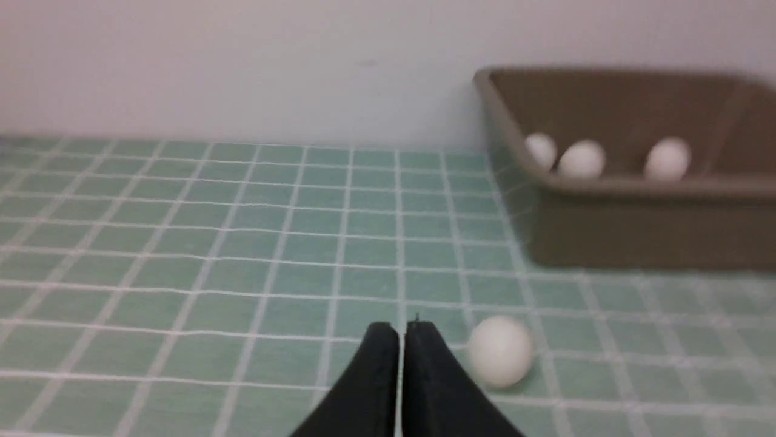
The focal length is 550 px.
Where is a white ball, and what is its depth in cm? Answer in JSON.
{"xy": [499, 340], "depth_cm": 31.2}
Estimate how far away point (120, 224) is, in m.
0.452
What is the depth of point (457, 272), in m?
0.388
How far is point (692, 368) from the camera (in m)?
0.316
